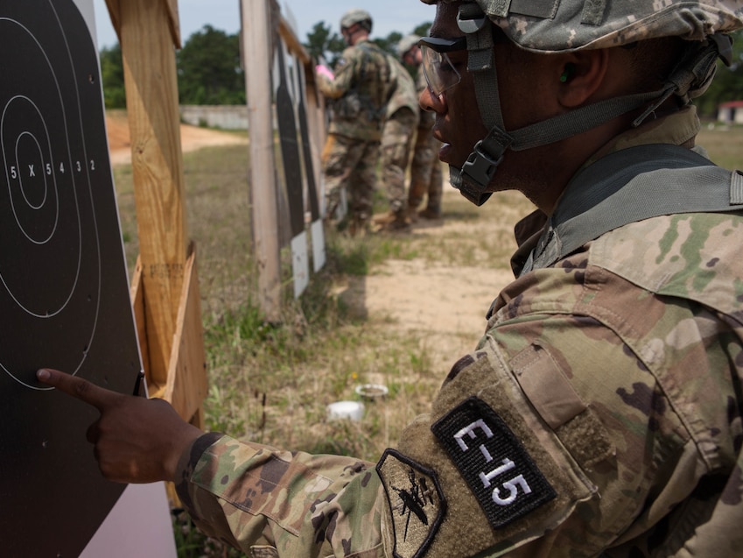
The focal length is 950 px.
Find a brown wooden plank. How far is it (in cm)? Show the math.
Pixel: (188, 350)
Edge pixels: (186, 419), (192, 243)
Apparent span = √((192 - 186)² + (419 - 243)²) = 176 px
Physical span ≈ 21.0 cm
Depth = focal length × physical span / apparent span = 950 × 21.0 / 176 = 113.4 cm
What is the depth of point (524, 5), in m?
0.731
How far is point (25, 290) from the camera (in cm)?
78.1
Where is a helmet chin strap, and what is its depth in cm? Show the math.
Pixel: (564, 121)
Edge pixels: (448, 167), (728, 56)
Apparent span = √((728 - 448)² + (167 - 56)²) = 301 px
Physical span ≈ 24.1 cm
Depth = focal length × physical span / apparent span = 950 × 24.1 / 301 = 76.1 cm
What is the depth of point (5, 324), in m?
0.748
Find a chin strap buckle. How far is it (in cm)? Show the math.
Pixel: (480, 167)
Edge pixels: (463, 195), (502, 130)
Apparent span = √((502 - 463)² + (195 - 130)²) = 76 px
Physical span ≈ 6.4 cm
Depth = focal length × physical span / apparent span = 950 × 6.4 / 76 = 80.0 cm
